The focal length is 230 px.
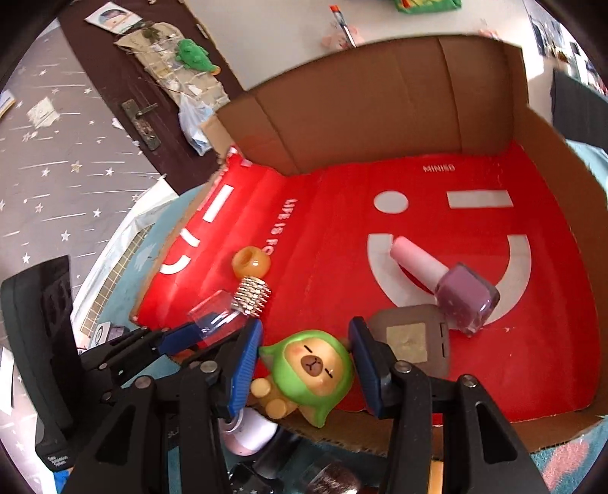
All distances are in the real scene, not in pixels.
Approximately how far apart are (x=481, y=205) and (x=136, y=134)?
101.0 cm

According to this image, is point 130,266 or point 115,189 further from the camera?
point 115,189

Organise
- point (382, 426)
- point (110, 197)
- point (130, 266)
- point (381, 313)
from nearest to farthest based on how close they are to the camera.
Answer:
point (382, 426) < point (381, 313) < point (130, 266) < point (110, 197)

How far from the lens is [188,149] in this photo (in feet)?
2.748

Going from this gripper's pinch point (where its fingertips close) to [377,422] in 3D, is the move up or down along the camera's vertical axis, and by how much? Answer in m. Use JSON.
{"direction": "down", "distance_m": 0.043}

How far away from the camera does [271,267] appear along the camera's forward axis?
216 mm

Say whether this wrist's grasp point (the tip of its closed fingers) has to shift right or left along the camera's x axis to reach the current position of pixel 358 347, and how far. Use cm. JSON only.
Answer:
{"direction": "right", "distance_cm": 2.2}

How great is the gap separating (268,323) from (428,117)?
0.827 ft

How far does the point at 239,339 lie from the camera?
0.318ft

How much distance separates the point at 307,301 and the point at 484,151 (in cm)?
24.7

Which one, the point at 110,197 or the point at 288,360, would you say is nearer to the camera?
the point at 288,360

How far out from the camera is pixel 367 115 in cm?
20.6

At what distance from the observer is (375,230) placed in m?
0.190

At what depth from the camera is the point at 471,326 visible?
10.1 cm

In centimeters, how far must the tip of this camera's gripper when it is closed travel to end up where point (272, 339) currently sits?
5.2

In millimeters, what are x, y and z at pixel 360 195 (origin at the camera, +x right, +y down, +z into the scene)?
(57, -70, 225)

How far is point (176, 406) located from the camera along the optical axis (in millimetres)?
61

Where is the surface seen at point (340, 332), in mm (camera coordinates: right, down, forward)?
(24, 46, 150)

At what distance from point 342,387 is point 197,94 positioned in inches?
47.14

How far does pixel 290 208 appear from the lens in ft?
0.872

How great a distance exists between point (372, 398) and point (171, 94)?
45.72 inches

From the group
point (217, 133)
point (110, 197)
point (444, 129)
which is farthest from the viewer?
point (110, 197)

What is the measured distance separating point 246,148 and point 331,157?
0.120 m

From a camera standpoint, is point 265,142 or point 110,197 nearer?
point 265,142

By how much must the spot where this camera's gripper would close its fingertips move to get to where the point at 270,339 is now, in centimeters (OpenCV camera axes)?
(-2.7, 2.1, 4.1)

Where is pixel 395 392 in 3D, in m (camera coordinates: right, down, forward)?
(0.031, 0.044, 0.067)

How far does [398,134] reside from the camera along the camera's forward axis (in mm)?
211
